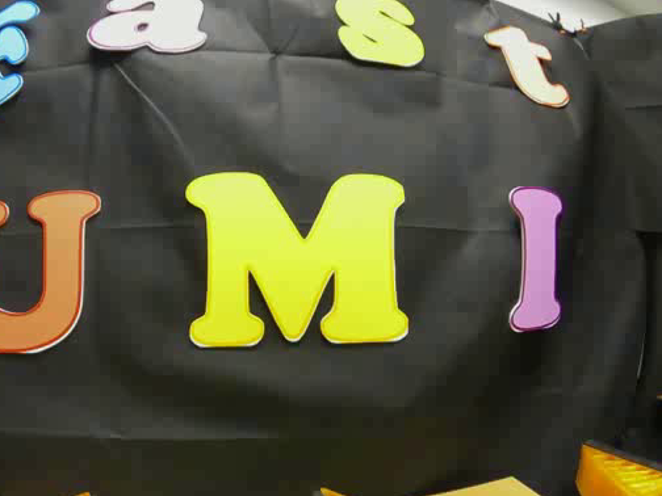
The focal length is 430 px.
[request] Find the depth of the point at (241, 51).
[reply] Approximately 70.1cm.
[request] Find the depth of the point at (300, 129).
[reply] Approximately 68.3cm.
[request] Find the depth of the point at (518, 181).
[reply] Approximately 75.0cm.
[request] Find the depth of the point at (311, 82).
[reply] Approximately 71.9cm.
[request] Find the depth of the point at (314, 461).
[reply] Approximately 57.2cm.
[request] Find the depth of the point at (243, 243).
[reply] Approximately 60.9cm.
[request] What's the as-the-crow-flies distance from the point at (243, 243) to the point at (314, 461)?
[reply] Looks like 39.6cm.
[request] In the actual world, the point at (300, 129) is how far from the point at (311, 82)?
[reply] Looks like 12.7cm.
